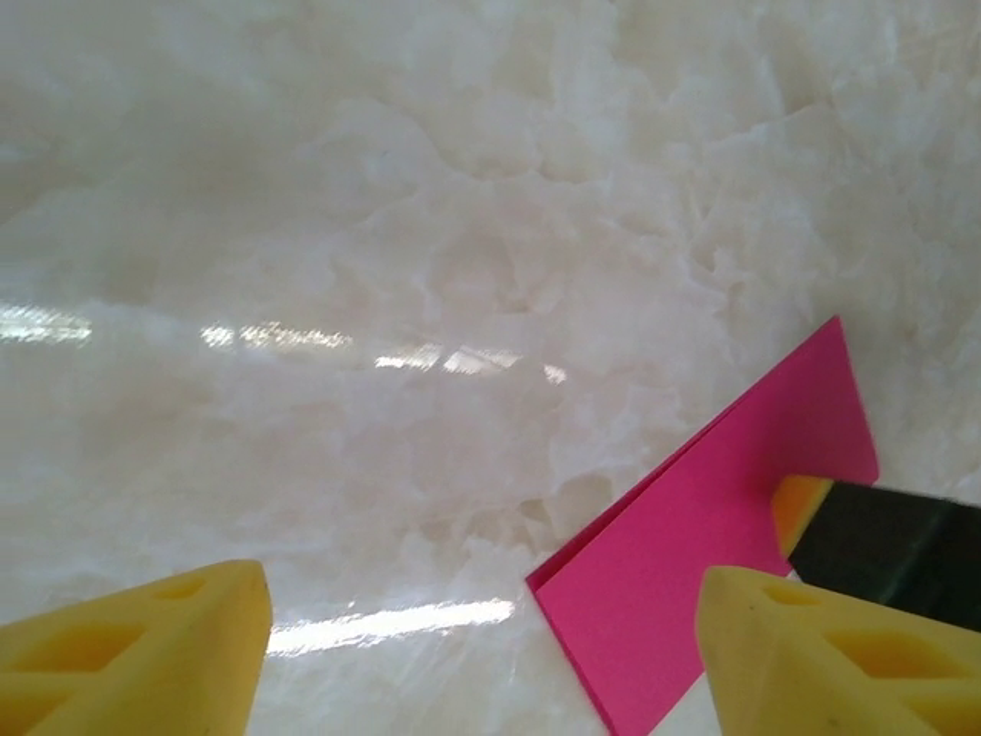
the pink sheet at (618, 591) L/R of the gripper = right
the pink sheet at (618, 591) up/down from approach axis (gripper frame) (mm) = 105 down
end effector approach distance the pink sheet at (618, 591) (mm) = 103
